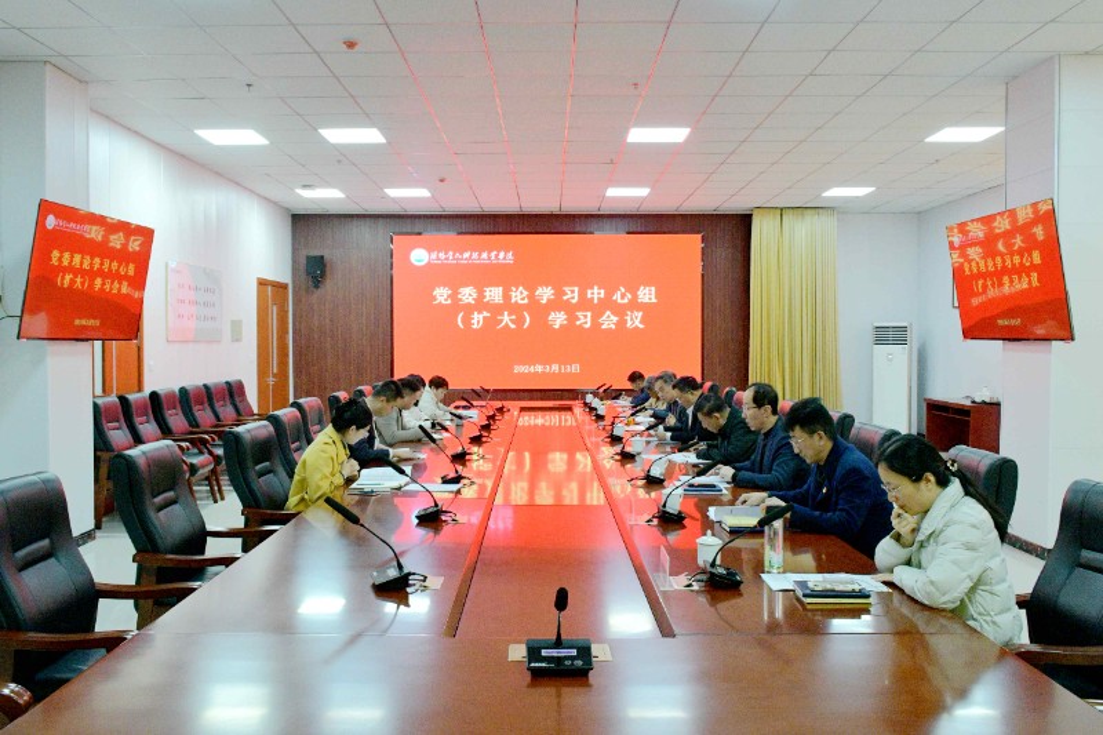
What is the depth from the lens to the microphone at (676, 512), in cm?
342.2
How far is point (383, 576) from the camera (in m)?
2.58
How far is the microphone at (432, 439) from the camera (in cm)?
467.8
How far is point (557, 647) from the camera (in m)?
1.89
